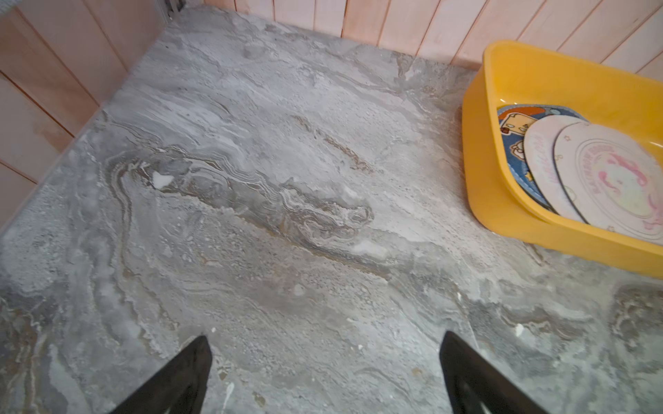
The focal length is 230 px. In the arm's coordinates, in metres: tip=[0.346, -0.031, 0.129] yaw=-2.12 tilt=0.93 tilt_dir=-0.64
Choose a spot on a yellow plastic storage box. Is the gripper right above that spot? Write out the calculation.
Yellow plastic storage box: pixel (526, 74)
Where the gripper would land: (309, 337)
Offset right in the picture ≈ 0.289 m
Offset up in the picture ≈ 0.306 m
Picture right, in the arm's axes = (cos(yaw), sin(yaw)) = (cos(-2.12), sin(-2.12)) = (-0.522, -0.853)
Picture up, in the arm's axes = (-sin(yaw), cos(yaw)) = (0.853, -0.522)
Move = offset right × picture right + offset up × picture up = 0.289 × (-0.522, -0.853) + 0.306 × (0.853, -0.522) = (0.110, -0.406) m
Target = tip + move = (0.346, -0.031) + (0.110, -0.406) = (0.456, -0.437) m
Distance to move = √(0.110² + (-0.406)²) = 0.421 m
Lined up (within 0.02 m)? 0.421 ≥ 0.02, so no
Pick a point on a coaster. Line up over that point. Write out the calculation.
Coaster: pixel (542, 134)
Where the gripper would land: (309, 337)
Offset right in the picture ≈ 0.280 m
Offset up in the picture ≈ 0.210 m
Picture right, in the arm's axes = (cos(yaw), sin(yaw)) = (cos(-2.12), sin(-2.12)) = (-0.522, -0.853)
Picture up, in the arm's axes = (-sin(yaw), cos(yaw)) = (0.853, -0.522)
Move = offset right × picture right + offset up × picture up = 0.280 × (-0.522, -0.853) + 0.210 × (0.853, -0.522) = (0.033, -0.348) m
Target = tip + move = (0.346, -0.031) + (0.033, -0.348) = (0.379, -0.379) m
Distance to move = √(0.033² + (-0.348)²) = 0.350 m
Lined up before the move (within 0.02 m)? 0.350 ≥ 0.02, so no
